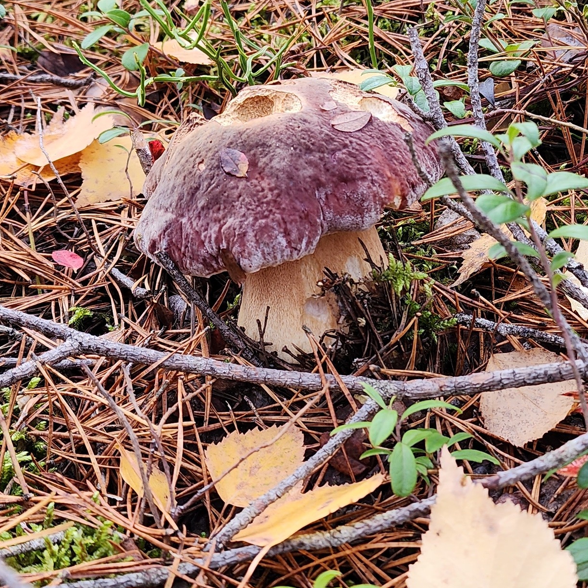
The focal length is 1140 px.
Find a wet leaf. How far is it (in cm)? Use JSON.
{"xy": [483, 576], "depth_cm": 24.9}
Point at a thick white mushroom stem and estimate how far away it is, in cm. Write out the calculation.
Position in the image: (302, 296)
Opposite edges: (250, 338), (377, 233)
Size in pixels = √((377 − 250)² + (338 − 233)²) = 165 px
Real size ≈ 5.0 cm
Distance from the camera = focal length × real size ÷ size in pixels = 1140 × 5.0 ÷ 165 = 34.5 cm
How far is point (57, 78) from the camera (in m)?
0.479
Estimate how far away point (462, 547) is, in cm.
25.4
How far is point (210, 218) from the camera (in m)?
0.311
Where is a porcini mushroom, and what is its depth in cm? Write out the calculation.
Position in the image: (288, 197)
Opposite edges: (183, 270), (414, 113)
Size in pixels = √((414 − 183)² + (270 − 113)²) = 279 px
Real size ≈ 7.8 cm
Distance from the camera = focal length × real size ÷ size in pixels = 1140 × 7.8 ÷ 279 = 31.9 cm
